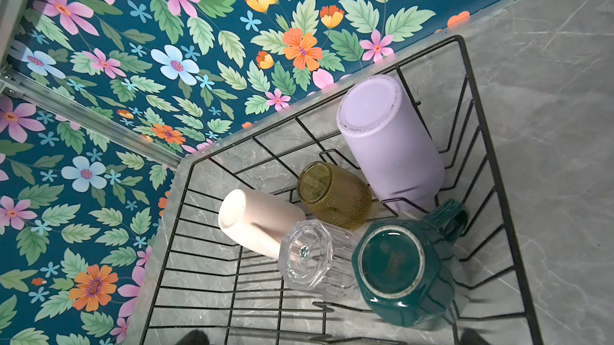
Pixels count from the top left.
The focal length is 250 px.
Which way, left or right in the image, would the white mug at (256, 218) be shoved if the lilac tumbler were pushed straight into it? left
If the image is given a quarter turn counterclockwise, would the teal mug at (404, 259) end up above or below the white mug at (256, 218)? above
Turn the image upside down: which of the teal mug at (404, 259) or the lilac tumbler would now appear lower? the lilac tumbler
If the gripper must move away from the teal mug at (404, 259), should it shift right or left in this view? left
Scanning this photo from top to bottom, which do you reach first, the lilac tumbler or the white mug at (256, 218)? the lilac tumbler
